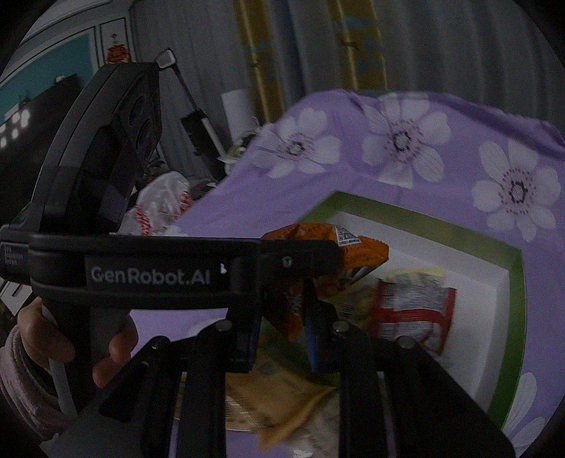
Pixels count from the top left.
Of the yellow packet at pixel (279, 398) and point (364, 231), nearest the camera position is the yellow packet at pixel (279, 398).
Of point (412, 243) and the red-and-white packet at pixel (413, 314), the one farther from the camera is point (412, 243).
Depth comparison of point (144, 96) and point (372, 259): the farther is point (372, 259).
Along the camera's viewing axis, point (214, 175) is 134.2 centimeters out.
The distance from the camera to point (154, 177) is 190.2 centimeters.
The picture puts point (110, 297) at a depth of 4.2 centimeters.
